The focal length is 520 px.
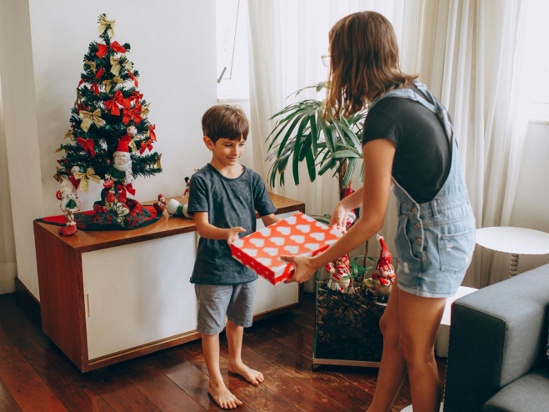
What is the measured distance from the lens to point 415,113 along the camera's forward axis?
4.16 feet

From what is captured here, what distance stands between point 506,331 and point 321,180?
5.08ft

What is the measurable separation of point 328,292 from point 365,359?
12.5 inches

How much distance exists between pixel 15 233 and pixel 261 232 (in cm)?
159

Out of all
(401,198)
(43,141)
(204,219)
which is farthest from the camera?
(43,141)

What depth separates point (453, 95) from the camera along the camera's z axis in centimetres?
219

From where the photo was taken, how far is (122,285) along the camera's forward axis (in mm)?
2056

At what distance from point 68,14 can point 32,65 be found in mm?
264

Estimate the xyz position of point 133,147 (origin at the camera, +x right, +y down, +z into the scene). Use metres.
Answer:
(-0.57, -0.24, 2.10)

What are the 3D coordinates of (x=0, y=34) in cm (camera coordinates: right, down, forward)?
(-127, -79, 240)

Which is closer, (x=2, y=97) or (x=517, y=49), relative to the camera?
(x=517, y=49)

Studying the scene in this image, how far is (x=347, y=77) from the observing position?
133cm

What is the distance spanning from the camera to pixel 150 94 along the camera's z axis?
8.14ft

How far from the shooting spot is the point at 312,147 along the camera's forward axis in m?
2.05

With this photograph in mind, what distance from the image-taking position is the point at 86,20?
87.9 inches

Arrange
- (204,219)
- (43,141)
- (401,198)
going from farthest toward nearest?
1. (43,141)
2. (204,219)
3. (401,198)

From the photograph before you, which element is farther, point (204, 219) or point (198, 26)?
point (198, 26)

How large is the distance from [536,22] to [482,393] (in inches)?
60.5

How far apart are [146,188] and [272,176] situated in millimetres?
674

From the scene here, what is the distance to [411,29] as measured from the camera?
2256mm

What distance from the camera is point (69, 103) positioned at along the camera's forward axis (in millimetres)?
2247

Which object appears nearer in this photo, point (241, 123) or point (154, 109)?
point (241, 123)

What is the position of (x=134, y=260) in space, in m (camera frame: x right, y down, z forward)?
(-0.56, 0.22, 2.07)
